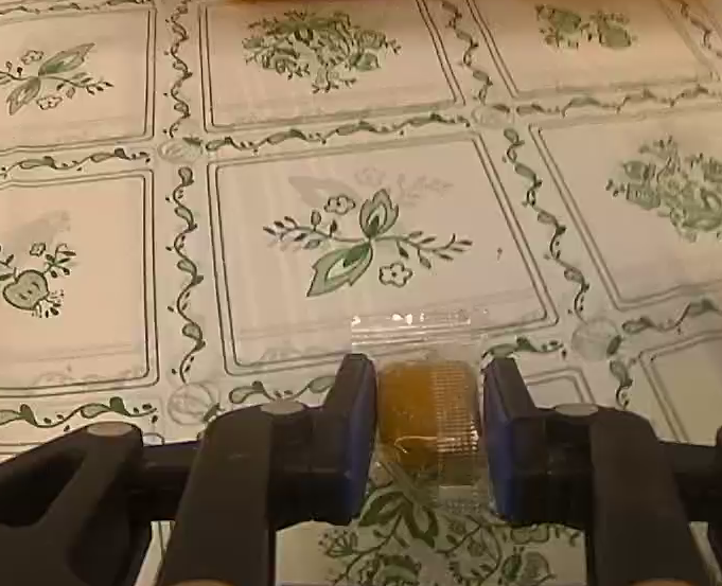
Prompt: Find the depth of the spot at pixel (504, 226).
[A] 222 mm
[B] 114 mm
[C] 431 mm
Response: A

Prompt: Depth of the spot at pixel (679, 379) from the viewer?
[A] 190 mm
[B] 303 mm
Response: A

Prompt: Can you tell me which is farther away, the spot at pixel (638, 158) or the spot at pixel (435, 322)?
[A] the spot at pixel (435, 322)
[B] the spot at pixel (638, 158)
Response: B

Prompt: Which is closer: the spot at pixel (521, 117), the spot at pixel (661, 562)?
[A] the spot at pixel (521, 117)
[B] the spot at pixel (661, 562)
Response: B

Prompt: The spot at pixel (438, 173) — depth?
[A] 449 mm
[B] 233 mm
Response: B

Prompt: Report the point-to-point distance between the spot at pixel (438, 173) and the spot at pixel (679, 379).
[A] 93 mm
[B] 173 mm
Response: A

